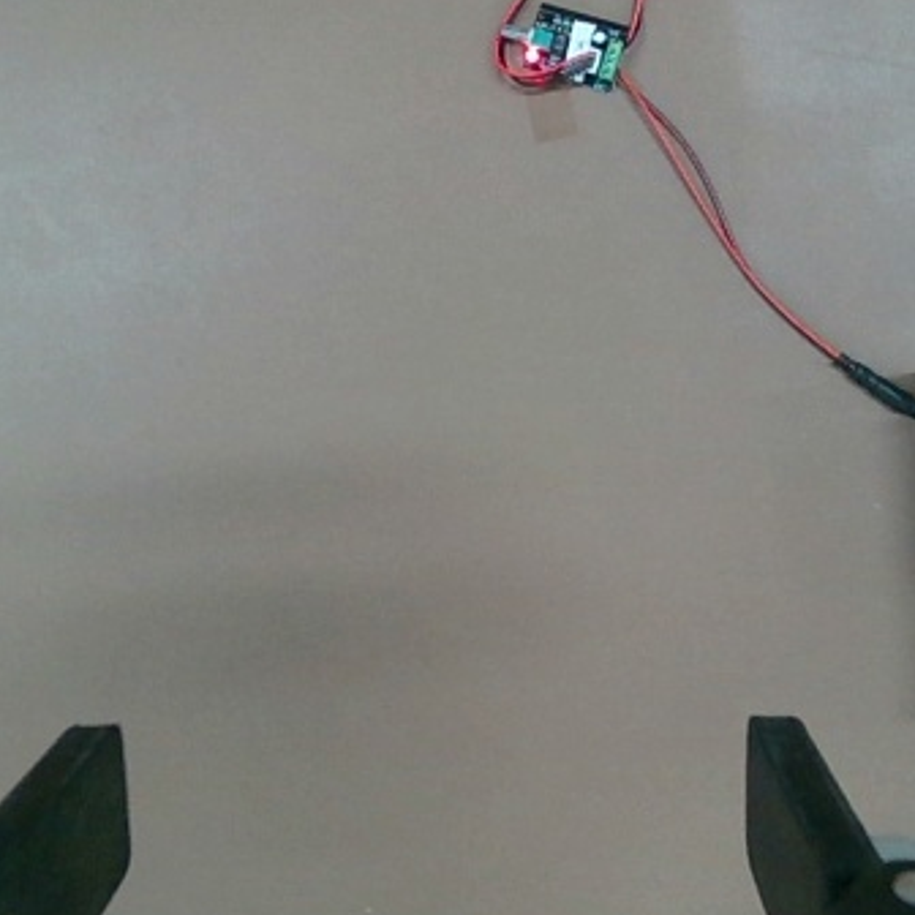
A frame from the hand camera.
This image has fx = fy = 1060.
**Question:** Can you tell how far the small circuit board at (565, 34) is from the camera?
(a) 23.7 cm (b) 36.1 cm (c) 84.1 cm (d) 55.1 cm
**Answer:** d

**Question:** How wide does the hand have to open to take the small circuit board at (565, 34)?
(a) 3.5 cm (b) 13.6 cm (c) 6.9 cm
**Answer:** a

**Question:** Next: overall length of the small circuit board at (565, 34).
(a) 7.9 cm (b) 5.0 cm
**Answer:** b

